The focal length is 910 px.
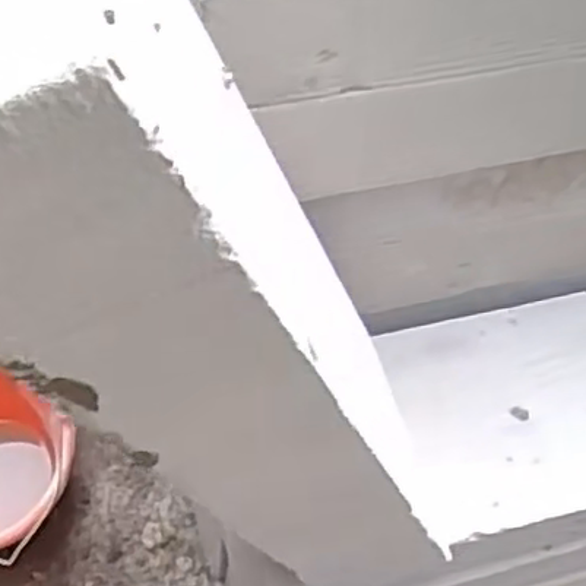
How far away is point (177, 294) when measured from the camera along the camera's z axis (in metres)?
0.306

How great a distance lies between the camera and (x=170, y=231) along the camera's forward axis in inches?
10.82

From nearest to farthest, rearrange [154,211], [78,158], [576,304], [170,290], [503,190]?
[78,158], [154,211], [170,290], [503,190], [576,304]

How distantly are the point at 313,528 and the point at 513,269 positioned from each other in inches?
14.76

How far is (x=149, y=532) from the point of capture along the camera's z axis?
115.8 centimetres

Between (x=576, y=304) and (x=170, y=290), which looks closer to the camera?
(x=170, y=290)

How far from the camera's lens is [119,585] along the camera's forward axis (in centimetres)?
112.5

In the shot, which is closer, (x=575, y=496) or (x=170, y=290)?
(x=170, y=290)

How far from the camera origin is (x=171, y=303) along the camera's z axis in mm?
310

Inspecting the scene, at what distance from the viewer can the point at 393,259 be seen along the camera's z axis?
30.45 inches

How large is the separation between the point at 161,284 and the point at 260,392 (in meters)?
0.104

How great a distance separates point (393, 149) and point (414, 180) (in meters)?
0.044

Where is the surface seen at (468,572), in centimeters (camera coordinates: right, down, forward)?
(14.5, 23.3, 79.9)

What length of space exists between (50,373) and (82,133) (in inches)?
4.93

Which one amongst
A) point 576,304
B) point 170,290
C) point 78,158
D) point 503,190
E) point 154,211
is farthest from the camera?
point 576,304

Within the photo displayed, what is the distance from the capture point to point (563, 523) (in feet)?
2.512

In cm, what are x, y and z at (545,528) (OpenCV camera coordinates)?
(19.9, 18.5, 75.9)

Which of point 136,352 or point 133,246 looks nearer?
point 133,246

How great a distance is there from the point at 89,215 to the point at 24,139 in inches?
1.41

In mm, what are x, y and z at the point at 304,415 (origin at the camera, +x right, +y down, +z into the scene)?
(5, 55, 415)

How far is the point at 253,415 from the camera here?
405mm

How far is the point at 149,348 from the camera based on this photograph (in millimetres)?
332

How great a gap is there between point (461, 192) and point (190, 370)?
412 millimetres
